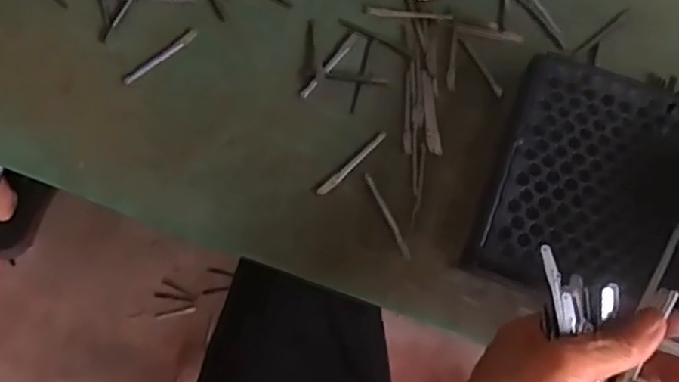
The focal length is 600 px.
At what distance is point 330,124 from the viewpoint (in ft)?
1.496

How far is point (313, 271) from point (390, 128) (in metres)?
0.121

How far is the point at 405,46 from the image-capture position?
0.465 m

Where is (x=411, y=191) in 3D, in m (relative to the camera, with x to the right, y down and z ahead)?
(0.052, 0.000, 0.438)

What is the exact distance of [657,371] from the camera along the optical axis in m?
0.306

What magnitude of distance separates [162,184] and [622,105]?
1.059ft

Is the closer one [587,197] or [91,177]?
[587,197]

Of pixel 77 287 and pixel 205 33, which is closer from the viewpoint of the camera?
pixel 205 33

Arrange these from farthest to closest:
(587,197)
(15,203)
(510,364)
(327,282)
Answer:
(15,203) > (327,282) > (587,197) > (510,364)

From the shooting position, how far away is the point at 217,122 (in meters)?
0.458

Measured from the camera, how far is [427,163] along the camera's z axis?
0.444 metres

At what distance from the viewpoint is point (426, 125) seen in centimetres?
45.0

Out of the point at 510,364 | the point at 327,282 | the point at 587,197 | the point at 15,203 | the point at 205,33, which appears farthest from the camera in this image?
the point at 15,203

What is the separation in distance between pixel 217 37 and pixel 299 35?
6.5 cm

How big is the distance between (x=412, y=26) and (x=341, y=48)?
59 millimetres

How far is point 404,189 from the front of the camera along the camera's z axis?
0.439 m

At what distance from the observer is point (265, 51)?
1.547 feet

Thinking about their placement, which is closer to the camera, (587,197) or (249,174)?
(587,197)

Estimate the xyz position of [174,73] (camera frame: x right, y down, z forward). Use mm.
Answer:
(-128, -91, 466)

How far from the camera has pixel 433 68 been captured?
45.9 centimetres

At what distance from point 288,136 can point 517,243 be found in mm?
188

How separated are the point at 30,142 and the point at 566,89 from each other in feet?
1.264

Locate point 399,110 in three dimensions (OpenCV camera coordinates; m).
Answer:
(0.045, -0.061, 0.455)
